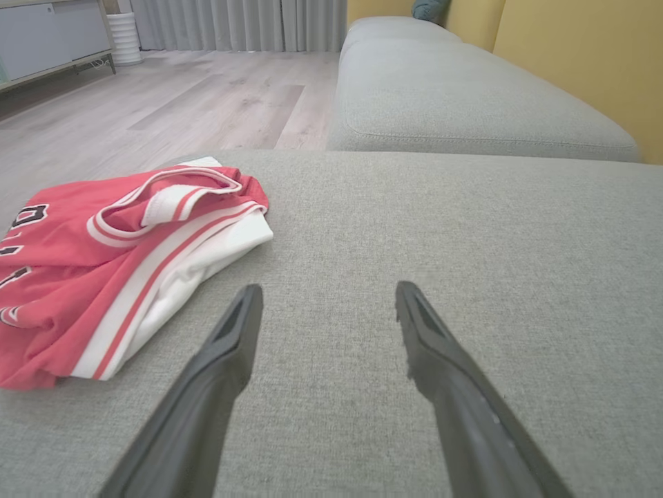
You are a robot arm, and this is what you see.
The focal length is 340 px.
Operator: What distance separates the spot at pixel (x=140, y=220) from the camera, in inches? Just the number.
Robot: 7.6
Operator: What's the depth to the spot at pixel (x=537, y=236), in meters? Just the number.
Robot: 0.260
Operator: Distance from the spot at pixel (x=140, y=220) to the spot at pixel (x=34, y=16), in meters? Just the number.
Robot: 2.602
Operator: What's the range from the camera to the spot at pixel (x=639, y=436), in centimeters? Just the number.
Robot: 15.0
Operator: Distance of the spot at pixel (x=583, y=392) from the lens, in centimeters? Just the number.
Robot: 16.6
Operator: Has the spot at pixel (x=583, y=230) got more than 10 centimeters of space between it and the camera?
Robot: Yes
